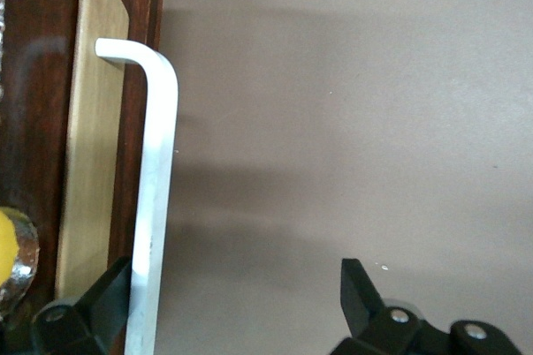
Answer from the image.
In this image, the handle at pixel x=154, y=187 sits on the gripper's left.
